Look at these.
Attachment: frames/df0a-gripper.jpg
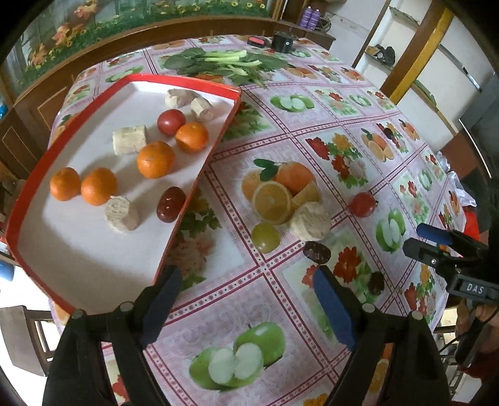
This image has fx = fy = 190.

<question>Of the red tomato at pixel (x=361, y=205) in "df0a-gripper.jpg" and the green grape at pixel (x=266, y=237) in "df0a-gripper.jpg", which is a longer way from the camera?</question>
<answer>the red tomato</answer>
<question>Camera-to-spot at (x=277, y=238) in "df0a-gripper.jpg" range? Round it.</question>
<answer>6 in</answer>
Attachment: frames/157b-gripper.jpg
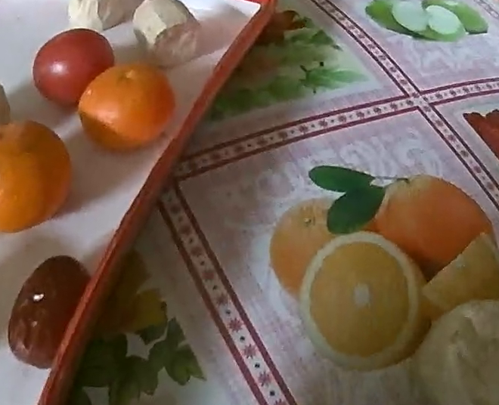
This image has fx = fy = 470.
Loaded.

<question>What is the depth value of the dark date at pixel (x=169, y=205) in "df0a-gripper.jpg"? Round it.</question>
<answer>6 in</answer>
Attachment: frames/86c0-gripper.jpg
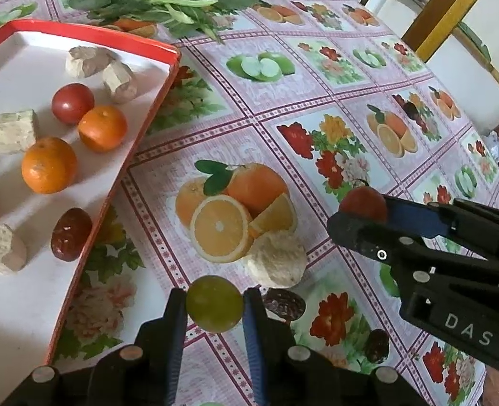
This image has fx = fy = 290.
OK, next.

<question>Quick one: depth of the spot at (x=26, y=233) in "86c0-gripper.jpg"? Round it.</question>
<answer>5 in</answer>
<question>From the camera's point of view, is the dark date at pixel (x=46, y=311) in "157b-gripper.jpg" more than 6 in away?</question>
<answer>no</answer>
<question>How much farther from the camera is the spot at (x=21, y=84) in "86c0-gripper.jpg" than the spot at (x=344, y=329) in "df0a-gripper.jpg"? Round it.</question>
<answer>5 in</answer>
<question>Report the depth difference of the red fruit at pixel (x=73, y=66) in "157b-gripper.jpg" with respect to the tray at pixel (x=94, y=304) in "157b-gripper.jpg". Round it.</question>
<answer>2 in</answer>
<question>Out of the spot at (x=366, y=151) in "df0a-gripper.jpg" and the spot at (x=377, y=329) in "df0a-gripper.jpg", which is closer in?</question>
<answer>the spot at (x=377, y=329) in "df0a-gripper.jpg"</answer>
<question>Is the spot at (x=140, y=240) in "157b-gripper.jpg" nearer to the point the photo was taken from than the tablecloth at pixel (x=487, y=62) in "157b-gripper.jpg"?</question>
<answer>yes</answer>
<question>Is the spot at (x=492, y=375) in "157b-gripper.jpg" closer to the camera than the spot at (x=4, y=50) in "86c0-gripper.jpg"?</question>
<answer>yes</answer>
